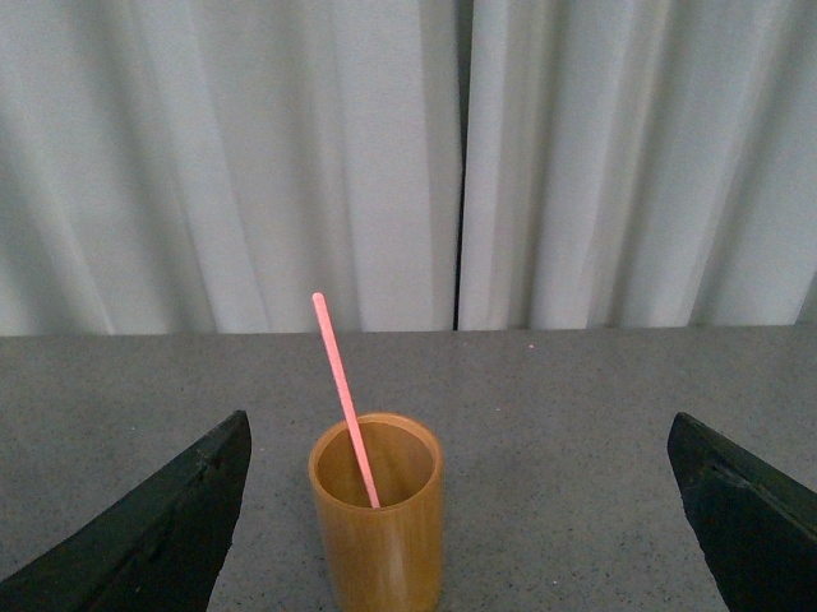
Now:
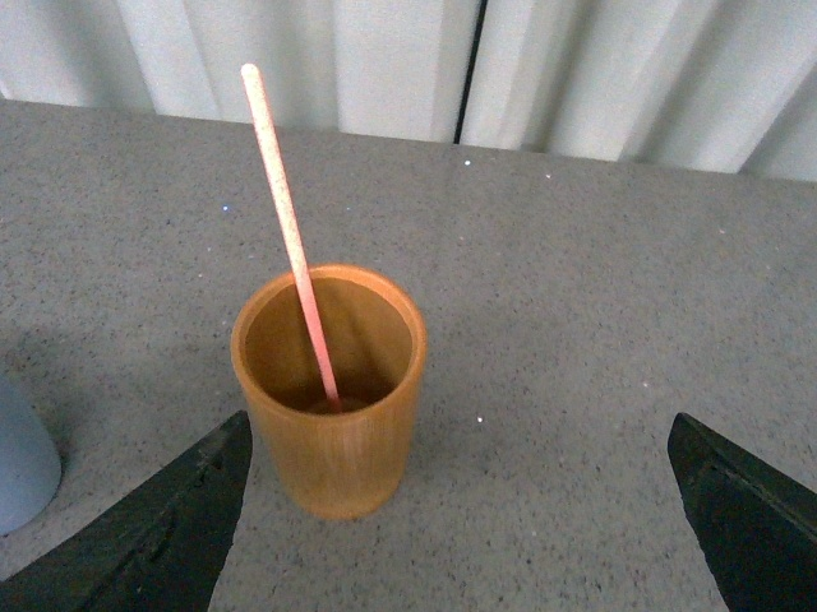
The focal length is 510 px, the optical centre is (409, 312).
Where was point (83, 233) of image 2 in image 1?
[169, 427]
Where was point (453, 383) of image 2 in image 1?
[474, 514]
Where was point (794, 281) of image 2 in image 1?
[750, 404]
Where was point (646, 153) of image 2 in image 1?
[608, 320]
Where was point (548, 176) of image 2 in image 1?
[531, 346]
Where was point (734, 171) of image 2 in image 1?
[683, 325]
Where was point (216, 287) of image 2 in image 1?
[275, 458]
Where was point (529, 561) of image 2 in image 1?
out of view
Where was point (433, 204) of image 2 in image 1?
[442, 378]
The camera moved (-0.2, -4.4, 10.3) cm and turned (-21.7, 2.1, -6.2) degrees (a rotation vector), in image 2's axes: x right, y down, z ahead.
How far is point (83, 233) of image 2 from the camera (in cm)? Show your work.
Match in image 1: (169, 427)
Lens distortion: small
Corrected for the turn = (169, 427) rotated by (21.7, -2.1, 6.2) degrees = (146, 204)
Disparity in x = 146 - 83 = 63 px
Pixels from centre = 146 - 409 = -263 px
Depth = (focal length * move right - pixels from centre * move ahead) / disparity = (510 * (-0.2) - (-263) * 10.3) / 63 = (-102 - (-2708.9)) / 63 = 2606.9 / 63 = 41.4 cm
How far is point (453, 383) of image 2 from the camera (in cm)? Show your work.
Match in image 1: (474, 514)
Lens distortion: small
Corrected for the turn = (474, 514) rotated by (21.7, -2.1, 6.2) degrees = (440, 316)
Disparity in y = 316 - 383 = -67 px
Pixels from centre = 316 - 312 = 4 px
Depth = (focal length * move down - pixels from centre * move ahead) / disparity = (510 * (-4.4) - 4 * 10.3) / (-67) = (-2244 - 41.2) / (-67) = -2285.2 / (-67) = 34.1 cm
